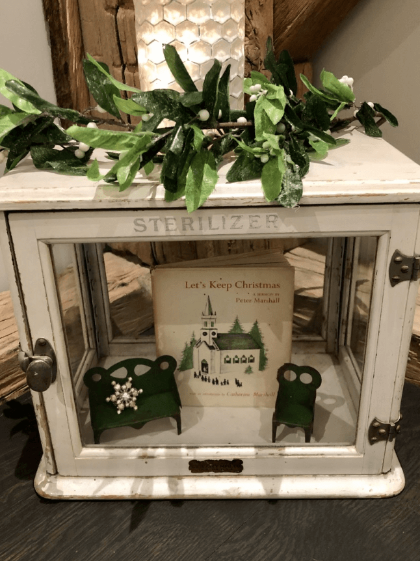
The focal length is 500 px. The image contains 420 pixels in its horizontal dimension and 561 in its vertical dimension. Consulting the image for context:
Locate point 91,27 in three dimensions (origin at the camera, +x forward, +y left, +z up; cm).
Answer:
(90, 22, 47)

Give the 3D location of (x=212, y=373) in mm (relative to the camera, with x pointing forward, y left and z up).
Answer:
(818, -4, -152)

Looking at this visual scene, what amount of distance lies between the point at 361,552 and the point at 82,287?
567 millimetres

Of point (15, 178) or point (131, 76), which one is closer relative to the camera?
point (15, 178)

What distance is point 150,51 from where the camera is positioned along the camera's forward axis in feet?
2.22

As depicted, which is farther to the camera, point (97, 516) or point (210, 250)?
point (210, 250)

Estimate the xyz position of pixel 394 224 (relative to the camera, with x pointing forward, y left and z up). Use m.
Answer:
(0.58, -0.22, 0.07)

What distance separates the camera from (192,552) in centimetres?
68

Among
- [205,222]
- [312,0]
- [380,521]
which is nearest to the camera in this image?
[205,222]

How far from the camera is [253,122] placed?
601 millimetres

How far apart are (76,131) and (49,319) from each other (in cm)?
26

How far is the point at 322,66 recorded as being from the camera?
3.57 feet

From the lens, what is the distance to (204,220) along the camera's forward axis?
0.58m

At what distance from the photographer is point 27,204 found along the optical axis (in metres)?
0.56

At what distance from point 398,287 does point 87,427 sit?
501 mm

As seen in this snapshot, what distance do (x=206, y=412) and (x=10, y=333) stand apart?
40 centimetres

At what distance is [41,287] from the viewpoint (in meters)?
0.62

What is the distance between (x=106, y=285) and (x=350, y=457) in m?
0.49

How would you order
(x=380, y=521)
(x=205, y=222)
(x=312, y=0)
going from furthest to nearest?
1. (x=312, y=0)
2. (x=380, y=521)
3. (x=205, y=222)

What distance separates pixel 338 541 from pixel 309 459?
0.11 meters

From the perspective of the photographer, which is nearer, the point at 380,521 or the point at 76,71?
the point at 380,521

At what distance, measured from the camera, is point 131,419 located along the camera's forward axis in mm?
769

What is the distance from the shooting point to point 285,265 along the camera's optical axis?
2.50 ft
